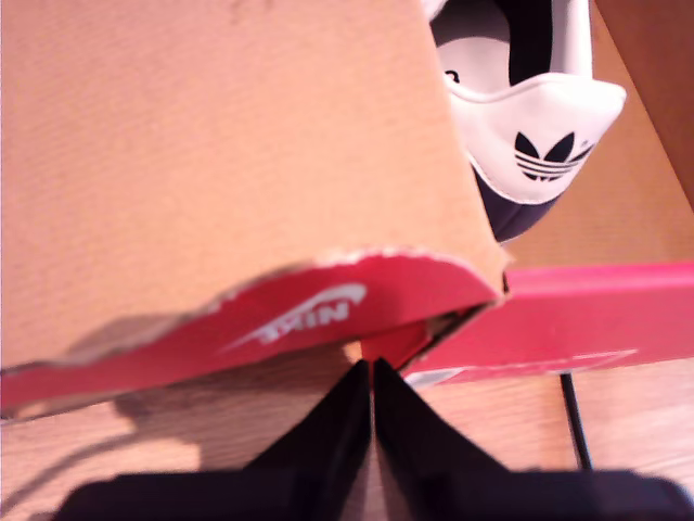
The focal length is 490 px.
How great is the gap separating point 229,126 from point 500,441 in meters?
0.164

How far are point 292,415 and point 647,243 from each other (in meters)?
0.200

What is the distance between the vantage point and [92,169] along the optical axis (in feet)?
0.450

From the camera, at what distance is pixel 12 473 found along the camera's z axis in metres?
0.162

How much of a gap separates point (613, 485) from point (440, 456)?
0.032 metres

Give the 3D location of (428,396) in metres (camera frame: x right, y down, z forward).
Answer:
(0.029, 0.054, 0.209)

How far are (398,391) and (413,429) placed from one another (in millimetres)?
18

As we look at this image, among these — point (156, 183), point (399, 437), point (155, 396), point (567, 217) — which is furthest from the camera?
point (567, 217)

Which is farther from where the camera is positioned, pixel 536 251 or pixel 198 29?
pixel 536 251

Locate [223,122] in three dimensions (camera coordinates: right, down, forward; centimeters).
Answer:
(-3.6, -4.0, 13.2)

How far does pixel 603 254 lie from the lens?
24.7 cm

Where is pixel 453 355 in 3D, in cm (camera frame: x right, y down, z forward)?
(2.7, 2.5, 14.2)

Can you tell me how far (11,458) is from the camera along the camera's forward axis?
0.537 ft

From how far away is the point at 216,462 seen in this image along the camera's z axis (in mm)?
178

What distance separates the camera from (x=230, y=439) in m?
0.183

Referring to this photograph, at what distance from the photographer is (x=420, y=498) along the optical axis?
0.238ft

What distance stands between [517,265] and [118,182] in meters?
0.173

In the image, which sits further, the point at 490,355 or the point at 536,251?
the point at 536,251

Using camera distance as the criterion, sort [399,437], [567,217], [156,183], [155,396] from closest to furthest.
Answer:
[399,437] < [156,183] < [155,396] < [567,217]

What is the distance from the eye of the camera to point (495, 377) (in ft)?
0.702

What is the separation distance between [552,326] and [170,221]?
0.099 m

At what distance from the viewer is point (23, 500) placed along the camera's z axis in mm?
160
